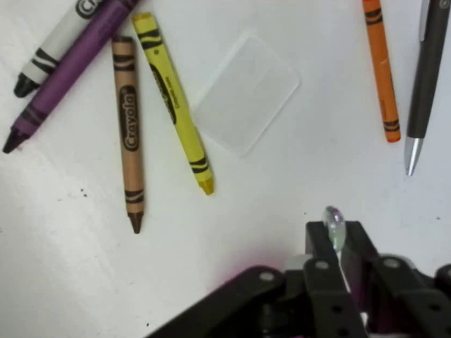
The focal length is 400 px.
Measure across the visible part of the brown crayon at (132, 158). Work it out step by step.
Real span ≈ 8.9 cm
Opposite edges: (122, 36), (139, 230)
Span in pixels = √((139 - 122)² + (230 - 36)²) = 195 px
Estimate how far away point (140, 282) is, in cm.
21.2
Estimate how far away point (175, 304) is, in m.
0.226
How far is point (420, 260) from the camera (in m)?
0.286
